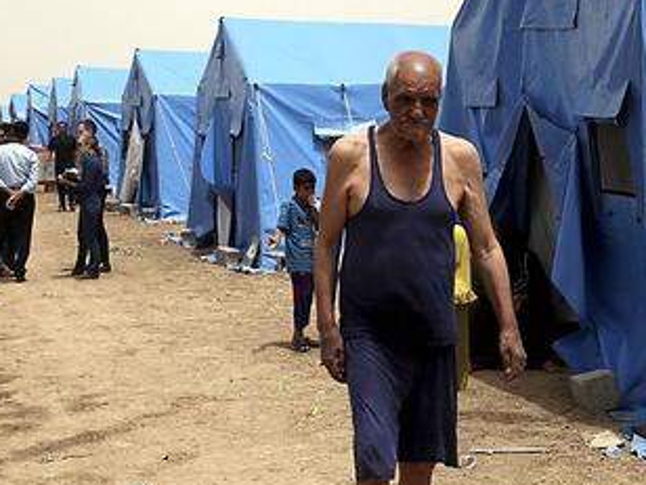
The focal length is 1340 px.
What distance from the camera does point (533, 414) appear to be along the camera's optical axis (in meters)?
8.49

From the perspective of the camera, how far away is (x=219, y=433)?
7.99 metres

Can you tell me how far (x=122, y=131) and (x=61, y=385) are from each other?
20.0 meters

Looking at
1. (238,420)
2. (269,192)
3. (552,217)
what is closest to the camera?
(238,420)

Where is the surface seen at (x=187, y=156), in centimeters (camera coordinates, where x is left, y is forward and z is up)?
(250, 2505, 159)

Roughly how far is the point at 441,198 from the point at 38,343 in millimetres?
7320

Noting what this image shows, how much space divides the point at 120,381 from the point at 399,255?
5.51 metres

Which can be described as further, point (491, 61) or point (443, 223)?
point (491, 61)

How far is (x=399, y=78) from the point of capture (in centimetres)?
451

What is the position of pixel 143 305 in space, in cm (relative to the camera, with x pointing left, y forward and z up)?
(182, 1374, -64)

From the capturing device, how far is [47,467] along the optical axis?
720cm

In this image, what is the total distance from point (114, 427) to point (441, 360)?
13.0 feet

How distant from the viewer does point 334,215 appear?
182 inches

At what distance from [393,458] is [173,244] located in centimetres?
1648

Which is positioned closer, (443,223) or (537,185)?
(443,223)

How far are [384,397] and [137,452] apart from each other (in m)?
3.29

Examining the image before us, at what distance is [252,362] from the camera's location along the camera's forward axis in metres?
10.4

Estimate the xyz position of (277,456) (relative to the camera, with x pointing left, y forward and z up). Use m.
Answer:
(0.25, 7.39, -1.18)

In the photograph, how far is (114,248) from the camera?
20001mm

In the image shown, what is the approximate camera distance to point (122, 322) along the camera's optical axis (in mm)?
12540

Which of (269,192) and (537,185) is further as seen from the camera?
(269,192)

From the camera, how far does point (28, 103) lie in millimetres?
50612

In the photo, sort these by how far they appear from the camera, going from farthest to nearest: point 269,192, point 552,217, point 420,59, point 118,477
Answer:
point 269,192 > point 552,217 > point 118,477 > point 420,59
